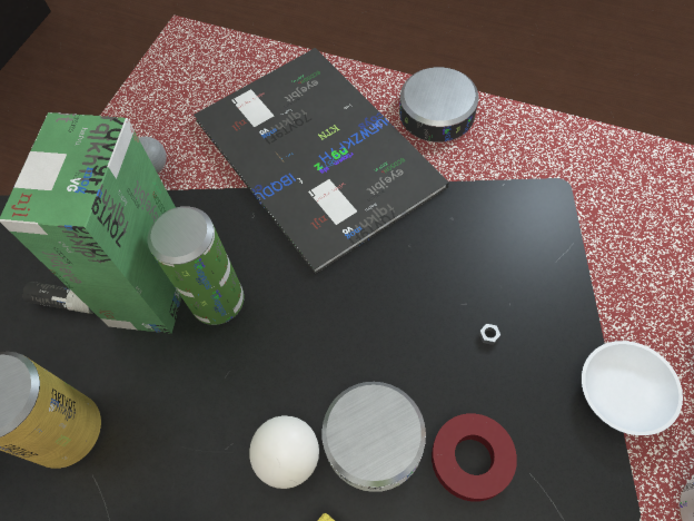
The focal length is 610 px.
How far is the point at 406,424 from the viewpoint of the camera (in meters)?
0.50

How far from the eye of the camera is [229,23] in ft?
5.77

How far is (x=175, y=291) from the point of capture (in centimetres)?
58.5

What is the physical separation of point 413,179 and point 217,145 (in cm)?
22.0

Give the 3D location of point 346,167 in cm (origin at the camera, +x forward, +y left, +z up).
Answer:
(65.6, 0.1, 9.9)

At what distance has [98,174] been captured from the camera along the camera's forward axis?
0.43m

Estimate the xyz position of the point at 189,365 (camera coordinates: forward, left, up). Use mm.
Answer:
(572, 147, -98)

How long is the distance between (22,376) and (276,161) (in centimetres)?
33.2

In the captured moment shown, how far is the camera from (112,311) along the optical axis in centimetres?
55.2

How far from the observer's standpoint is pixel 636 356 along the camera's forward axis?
1.787ft

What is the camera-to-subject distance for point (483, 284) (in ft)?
1.96

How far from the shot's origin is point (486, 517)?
1.642ft

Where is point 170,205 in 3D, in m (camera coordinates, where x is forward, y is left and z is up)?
(0.555, 0.160, 0.050)

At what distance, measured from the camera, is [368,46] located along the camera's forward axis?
169.0 centimetres

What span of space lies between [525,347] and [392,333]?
12.2 cm

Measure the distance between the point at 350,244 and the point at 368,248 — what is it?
20 millimetres
